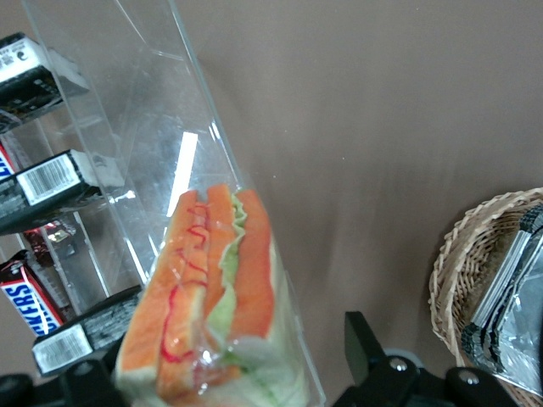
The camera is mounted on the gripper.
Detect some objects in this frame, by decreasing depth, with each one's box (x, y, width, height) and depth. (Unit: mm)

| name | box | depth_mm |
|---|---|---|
| red foil wrapper | [23, 220, 53, 47] | 297 |
| Snickers bar | [0, 250, 64, 86] | 286 |
| wicker basket | [429, 188, 114, 218] | 285 |
| Snickers bar | [0, 144, 15, 36] | 281 |
| black box with barcode | [32, 286, 109, 90] | 200 |
| black box with barcode | [0, 32, 87, 102] | 199 |
| black box with barcode | [0, 150, 123, 85] | 194 |
| wrapped sandwich | [115, 184, 193, 223] | 108 |

